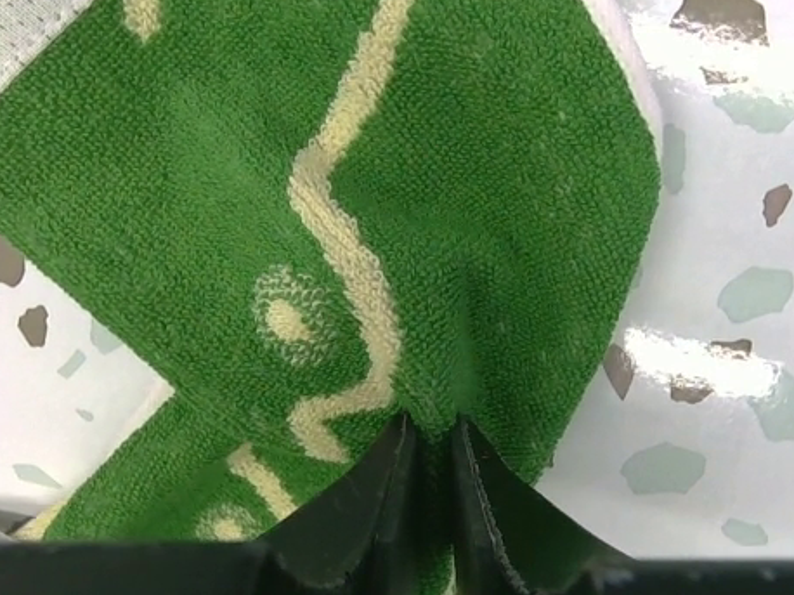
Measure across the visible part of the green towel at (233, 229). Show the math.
Physical span ≈ 13.7 cm
Edge pixels: (0, 229), (647, 229)
Span in pixels = 647 - 0 = 647 px
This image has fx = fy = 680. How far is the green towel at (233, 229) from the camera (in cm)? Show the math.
Depth = focal length · physical span / span in pixels = 680 · 13.7 / 647 = 14.4 cm
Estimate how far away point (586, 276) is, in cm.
14.0
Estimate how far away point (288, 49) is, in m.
0.138
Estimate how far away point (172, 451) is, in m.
0.164
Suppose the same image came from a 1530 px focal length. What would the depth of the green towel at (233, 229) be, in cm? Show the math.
Depth = focal length · physical span / span in pixels = 1530 · 13.7 / 647 = 32.4 cm
